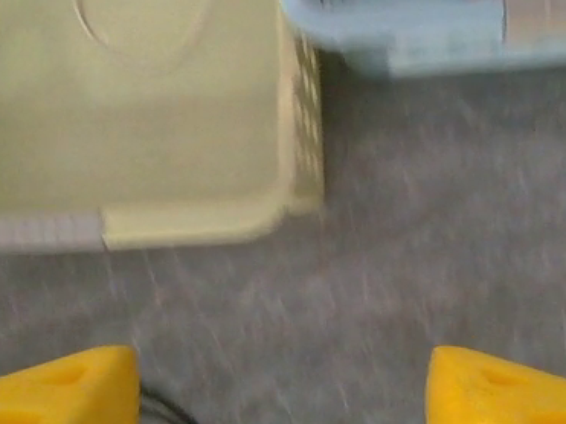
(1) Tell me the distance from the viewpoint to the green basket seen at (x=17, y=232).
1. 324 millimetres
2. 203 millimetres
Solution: 2. 203 millimetres
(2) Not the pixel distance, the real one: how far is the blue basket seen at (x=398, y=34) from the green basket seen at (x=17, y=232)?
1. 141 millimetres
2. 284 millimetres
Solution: 1. 141 millimetres
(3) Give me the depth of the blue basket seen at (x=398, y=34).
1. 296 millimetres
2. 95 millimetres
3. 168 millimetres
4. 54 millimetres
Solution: 3. 168 millimetres
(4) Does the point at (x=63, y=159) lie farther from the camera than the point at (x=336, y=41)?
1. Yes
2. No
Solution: 1. Yes
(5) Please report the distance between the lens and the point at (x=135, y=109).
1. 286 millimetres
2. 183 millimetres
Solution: 1. 286 millimetres
